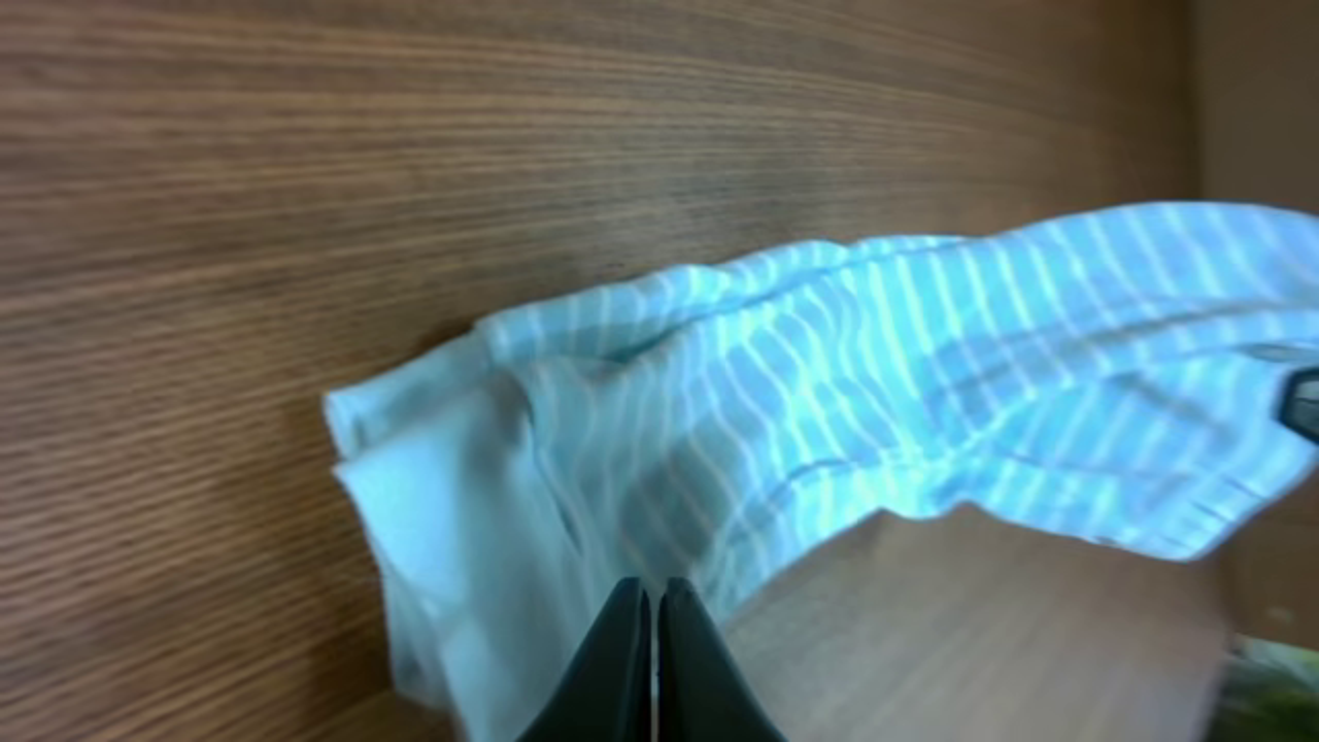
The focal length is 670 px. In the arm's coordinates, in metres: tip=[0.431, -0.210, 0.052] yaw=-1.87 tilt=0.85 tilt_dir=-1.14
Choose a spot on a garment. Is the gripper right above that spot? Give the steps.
Garment: pixel (674, 419)
Going straight down, the gripper lands at: (498, 554)
Offset right in the image ≈ 0.047 m
Offset up in the image ≈ 0.027 m
Image right, in the arm's axes = (cos(yaw), sin(yaw)) = (cos(-1.87), sin(-1.87)) = (-0.295, -0.956)
Image up, in the arm's axes = (-sin(yaw), cos(yaw)) = (0.956, -0.295)
Move = offset right · image right + offset up · image up = 0.047 · (-0.295, -0.956) + 0.027 · (0.956, -0.295) = (0.012, -0.053) m
Target = tip + move = (0.431, -0.210) + (0.012, -0.053) = (0.443, -0.263) m
Distance to move = √(0.012² + (-0.053)²) = 0.054 m
Lined up (within 0.02 m)? 0.054 ≥ 0.02, so no
